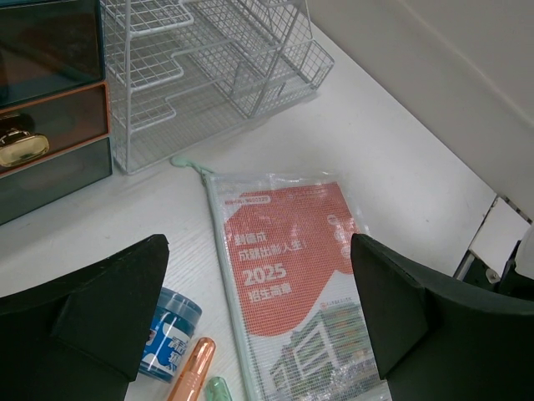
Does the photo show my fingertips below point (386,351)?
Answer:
No
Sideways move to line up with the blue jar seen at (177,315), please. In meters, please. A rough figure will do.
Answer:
Left by 0.08 meters
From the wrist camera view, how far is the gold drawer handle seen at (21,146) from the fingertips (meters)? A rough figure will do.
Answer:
Approximately 0.24 meters
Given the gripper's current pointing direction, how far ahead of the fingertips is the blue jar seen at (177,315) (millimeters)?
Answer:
Approximately 31 millimeters
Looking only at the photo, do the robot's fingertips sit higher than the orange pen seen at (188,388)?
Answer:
Yes
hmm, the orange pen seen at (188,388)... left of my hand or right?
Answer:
Left
